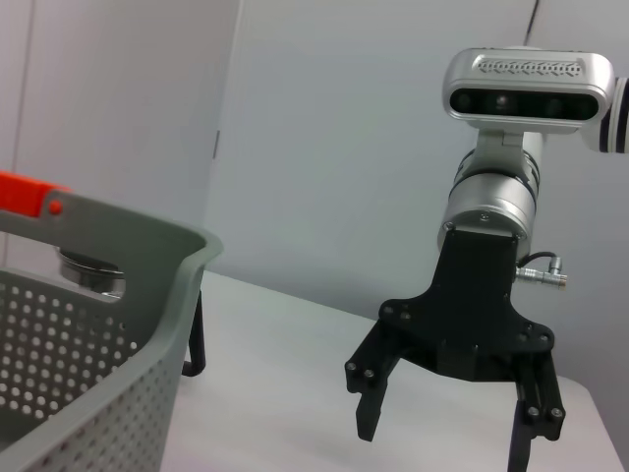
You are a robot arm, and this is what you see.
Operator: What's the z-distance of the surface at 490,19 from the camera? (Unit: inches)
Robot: 31.5
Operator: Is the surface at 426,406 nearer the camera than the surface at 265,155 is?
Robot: yes
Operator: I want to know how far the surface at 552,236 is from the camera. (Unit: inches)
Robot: 32.6
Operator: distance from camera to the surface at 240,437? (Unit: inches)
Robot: 19.4
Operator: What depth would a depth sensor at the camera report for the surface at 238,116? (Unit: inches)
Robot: 34.5
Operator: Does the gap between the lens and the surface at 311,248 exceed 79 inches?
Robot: no
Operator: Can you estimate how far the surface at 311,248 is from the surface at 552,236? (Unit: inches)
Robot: 13.3
